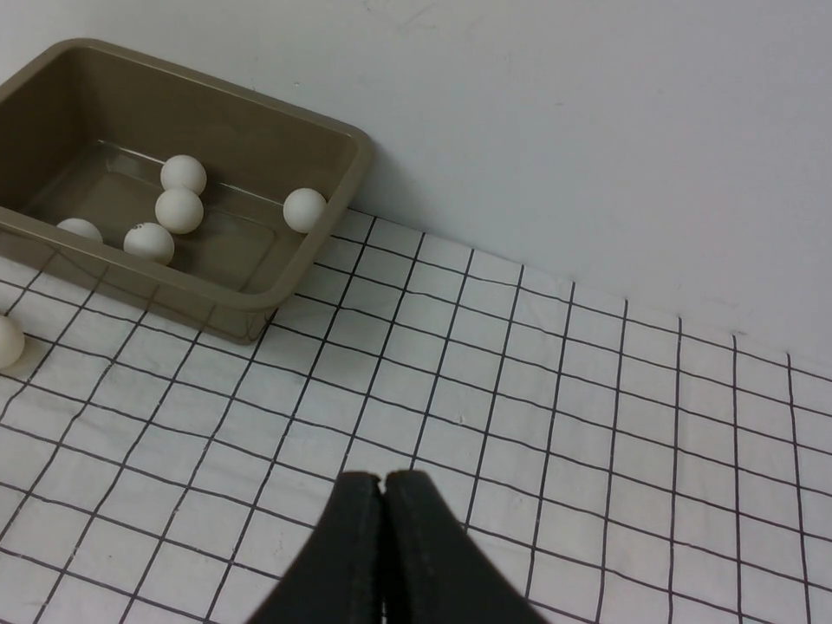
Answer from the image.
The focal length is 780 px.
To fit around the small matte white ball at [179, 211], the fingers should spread 4 cm.
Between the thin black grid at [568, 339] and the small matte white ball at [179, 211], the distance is 35 cm.
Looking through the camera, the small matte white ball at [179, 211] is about 67 cm away.
